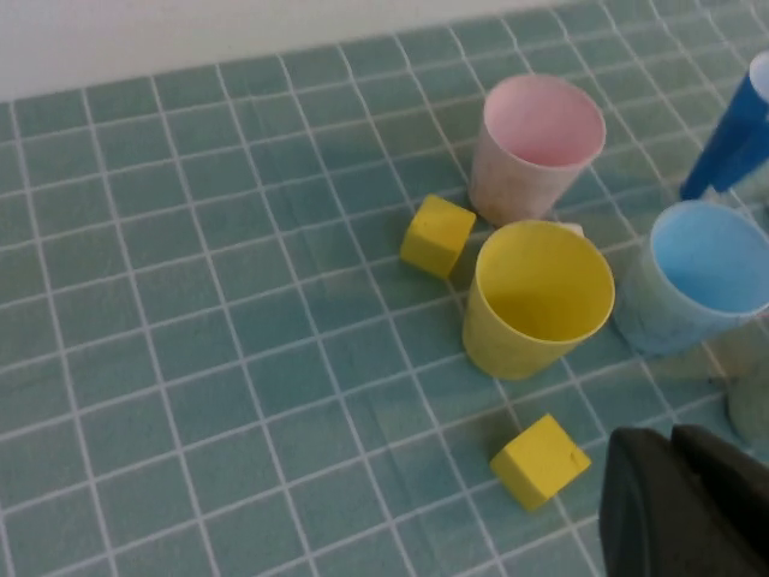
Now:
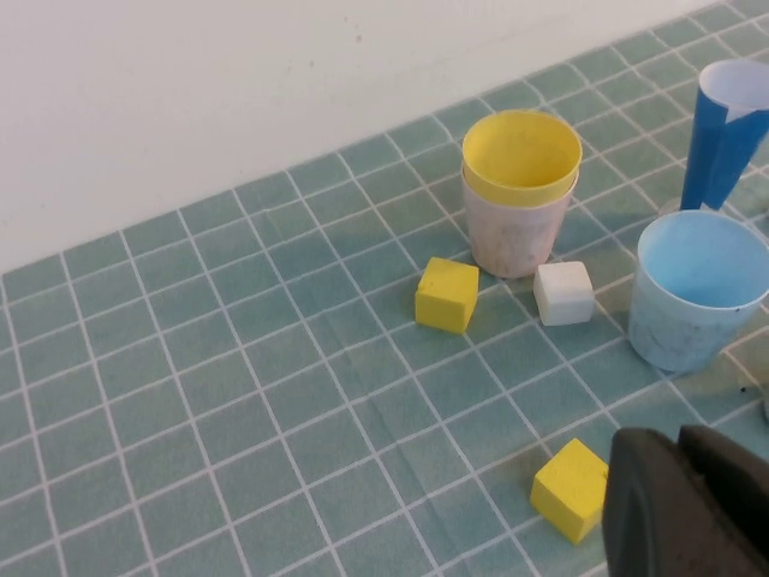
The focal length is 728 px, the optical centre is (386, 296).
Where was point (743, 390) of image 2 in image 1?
[710, 380]
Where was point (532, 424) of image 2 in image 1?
[502, 385]
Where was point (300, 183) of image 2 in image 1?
[293, 73]
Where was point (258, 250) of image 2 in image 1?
[238, 144]
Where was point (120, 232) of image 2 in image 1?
[83, 90]
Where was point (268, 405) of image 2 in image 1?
[231, 324]
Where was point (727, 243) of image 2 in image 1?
[736, 240]
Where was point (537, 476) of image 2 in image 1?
[506, 448]
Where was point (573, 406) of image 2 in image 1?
[546, 375]
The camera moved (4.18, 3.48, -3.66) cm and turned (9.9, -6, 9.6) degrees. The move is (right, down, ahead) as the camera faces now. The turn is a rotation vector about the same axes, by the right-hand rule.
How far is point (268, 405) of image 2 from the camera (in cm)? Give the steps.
In image 1: (231, 324)
Lens distortion: small
With the camera's turn undone = (231, 324) rotated by (-9.9, 6, -9.6) degrees = (324, 470)
Disparity in y = 470 - 405 = 65 px
Pixels from centre = 470 - 296 = 174 px
Depth = (focal length × move down - pixels from centre × move ahead) / disparity = (728 × 3.48 - 174 × (-3.66)) / 65 = (2533.44 - (-636.84)) / 65 = 3170.28 / 65 = 48.8 cm
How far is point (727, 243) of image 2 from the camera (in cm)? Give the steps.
In image 1: (736, 240)
Lens distortion: small
With the camera's turn undone = (736, 240) rotated by (-9.9, 6, -9.6) degrees = (828, 299)
Disparity in x = 828 - 727 = 101 px
Pixels from centre = 828 - 386 = 442 px
Depth = (focal length × move right - pixels from centre × move ahead) / disparity = (728 × 4.18 - 442 × (-3.66)) / 101 = (3043.04 - (-1617.72)) / 101 = 4660.76 / 101 = 46.1 cm
